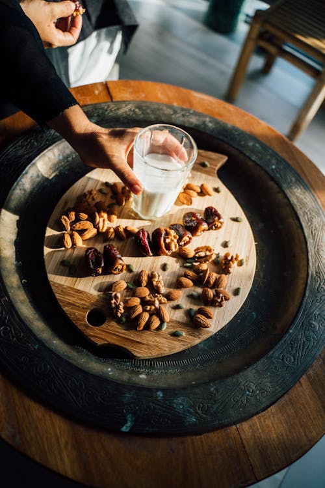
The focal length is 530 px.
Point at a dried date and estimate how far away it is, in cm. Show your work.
Location: (113, 260)
Edges: (106, 244), (118, 274)
Span in the image = √((118 - 106)² + (274 - 244)²) = 32 px
Real span ≈ 3.9 cm
Depth = focal length · real span / span in the image = 530 · 3.9 / 32 = 64.6 cm
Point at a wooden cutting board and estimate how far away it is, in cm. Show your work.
Location: (95, 289)
Edges: (56, 297), (251, 232)
Span in the image = √((251 - 56)² + (297 - 232)²) = 206 px
Real span ≈ 24.8 cm
Depth = focal length · real span / span in the image = 530 · 24.8 / 206 = 63.8 cm
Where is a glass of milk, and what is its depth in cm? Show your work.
Location: (161, 167)
Edges: (149, 219), (170, 125)
Span in the image = √((170 - 149)² + (219 - 125)²) = 96 px
Real span ≈ 12.3 cm
Depth = focal length · real span / span in the image = 530 · 12.3 / 96 = 67.9 cm
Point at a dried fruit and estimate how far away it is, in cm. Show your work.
Location: (93, 261)
Edges: (90, 247), (97, 275)
Span in the image = √((97 - 90)² + (275 - 247)²) = 29 px
Real span ≈ 3.5 cm
Depth = focal length · real span / span in the image = 530 · 3.5 / 29 = 64.0 cm
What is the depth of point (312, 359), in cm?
60.6
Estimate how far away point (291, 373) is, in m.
0.593
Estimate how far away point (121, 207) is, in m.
0.706
